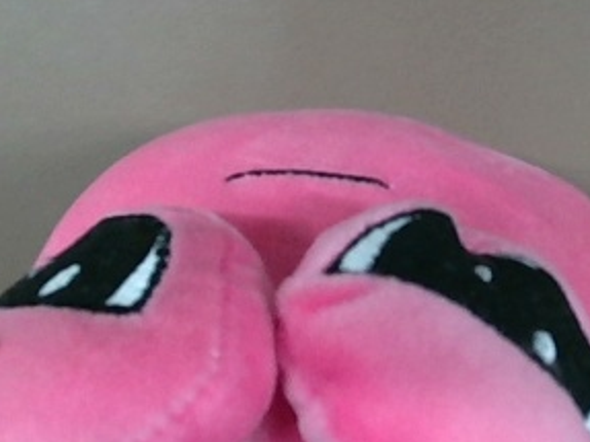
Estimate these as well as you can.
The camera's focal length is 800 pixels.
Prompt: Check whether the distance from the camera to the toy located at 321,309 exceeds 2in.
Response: yes

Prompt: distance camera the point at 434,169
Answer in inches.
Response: Roughly 8.1in.

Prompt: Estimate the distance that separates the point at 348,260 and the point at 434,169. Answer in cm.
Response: Just about 8.3cm.

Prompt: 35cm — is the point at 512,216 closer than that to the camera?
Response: yes

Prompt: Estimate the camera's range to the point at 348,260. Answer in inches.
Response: It's about 5.2in away.

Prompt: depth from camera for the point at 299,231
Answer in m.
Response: I'd say 0.180m.

